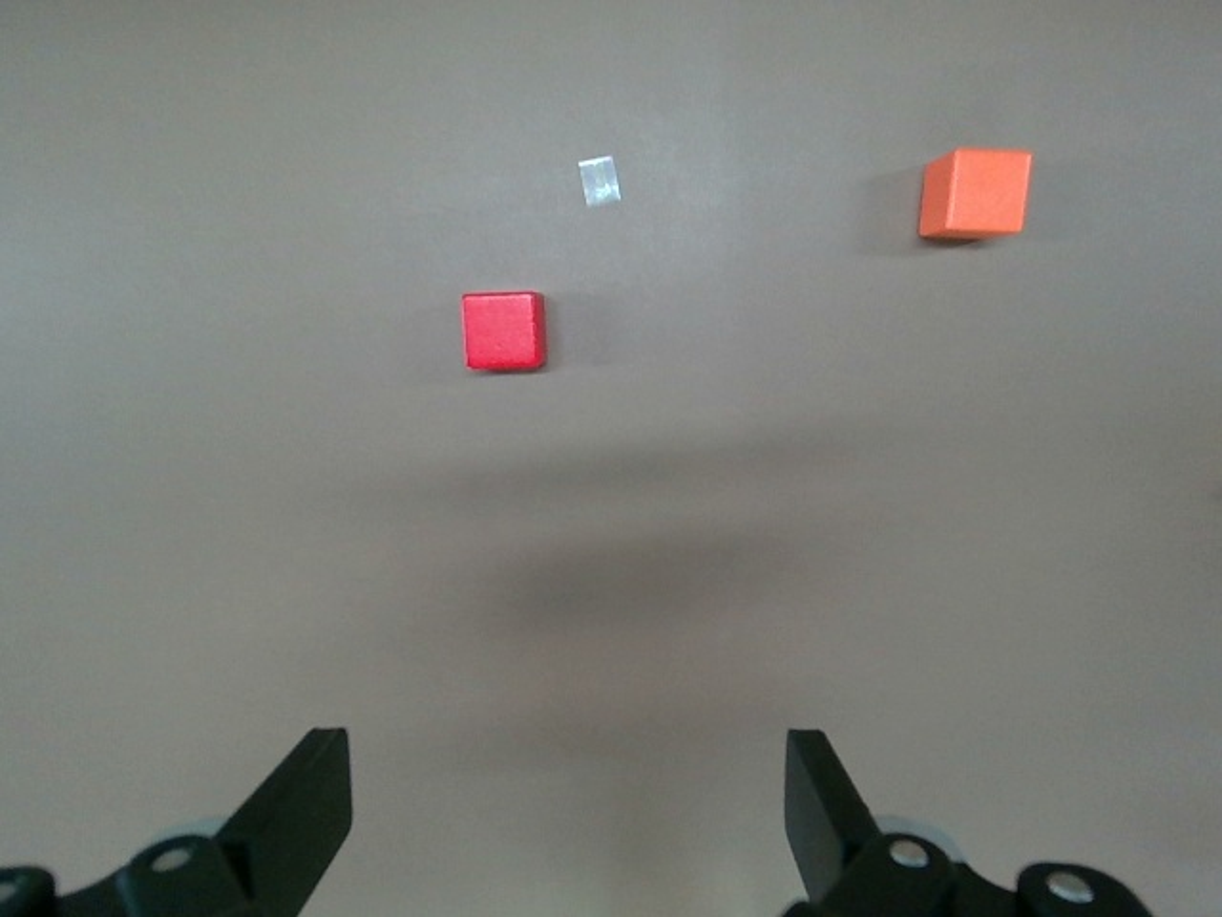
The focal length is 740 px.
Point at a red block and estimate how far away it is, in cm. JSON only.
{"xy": [503, 329], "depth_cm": 48.8}
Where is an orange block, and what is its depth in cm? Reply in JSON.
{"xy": [976, 193], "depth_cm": 46.7}
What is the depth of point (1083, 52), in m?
0.495
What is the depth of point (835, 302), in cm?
53.1
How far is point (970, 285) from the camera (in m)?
0.528
